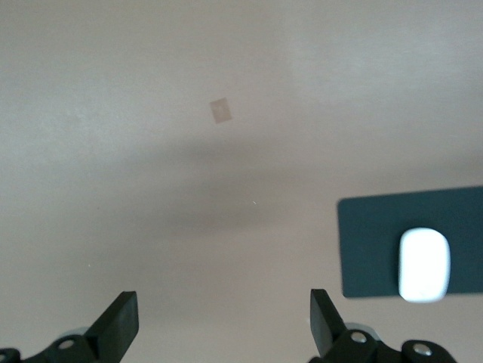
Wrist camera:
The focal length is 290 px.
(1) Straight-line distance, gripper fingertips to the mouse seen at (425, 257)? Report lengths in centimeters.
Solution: Something like 35.0 centimeters.
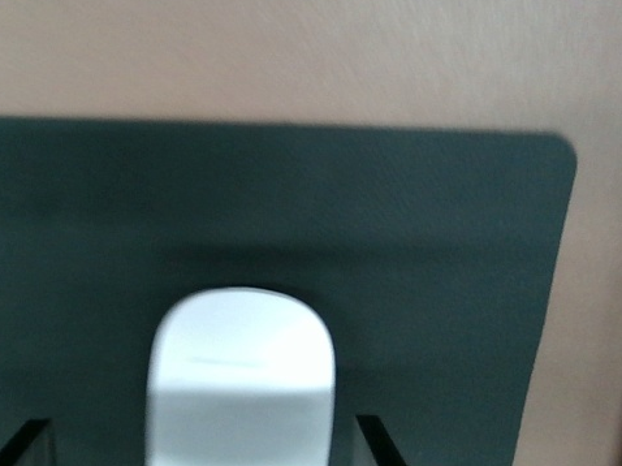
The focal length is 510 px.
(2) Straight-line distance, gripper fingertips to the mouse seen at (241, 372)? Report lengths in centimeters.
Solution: Something like 2.1 centimeters.
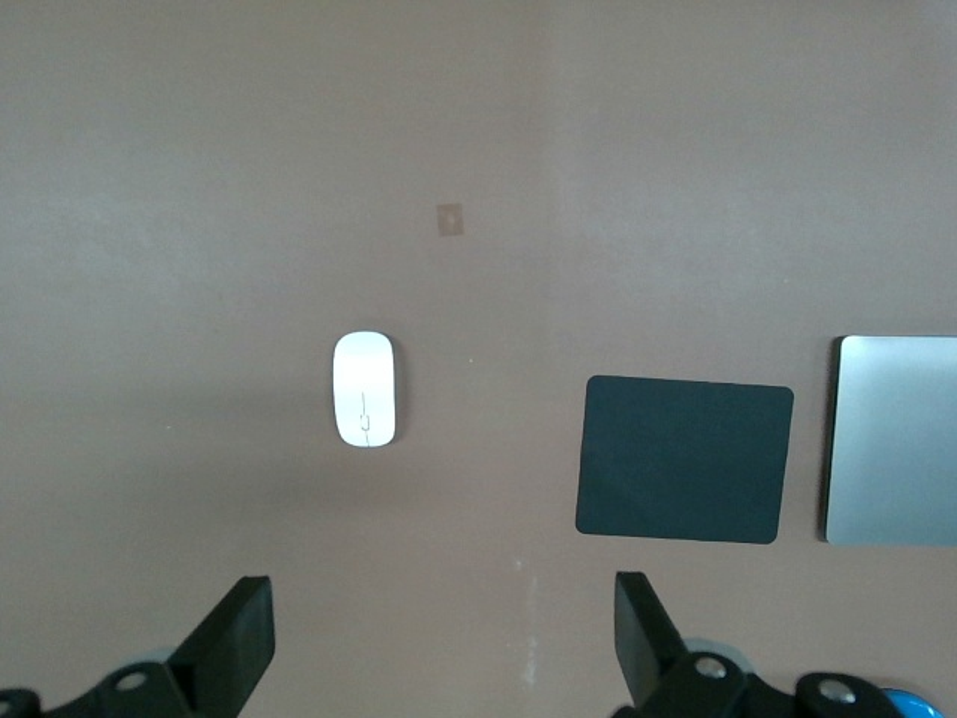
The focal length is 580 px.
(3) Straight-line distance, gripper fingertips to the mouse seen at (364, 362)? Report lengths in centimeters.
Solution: Something like 40.8 centimeters.
